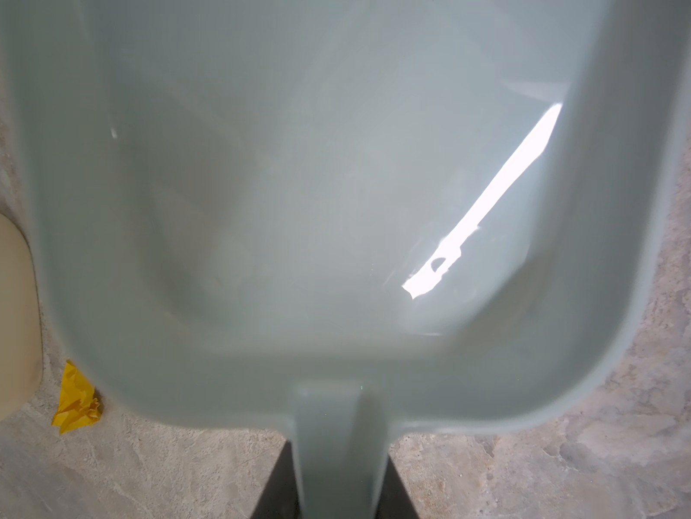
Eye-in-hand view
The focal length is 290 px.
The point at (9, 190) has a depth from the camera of 218 millimetres.
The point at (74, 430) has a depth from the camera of 248 millimetres.
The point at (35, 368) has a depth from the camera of 245 millimetres.
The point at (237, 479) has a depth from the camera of 230 millimetres.
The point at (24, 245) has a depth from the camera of 229 millimetres.
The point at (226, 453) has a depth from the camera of 228 millimetres.
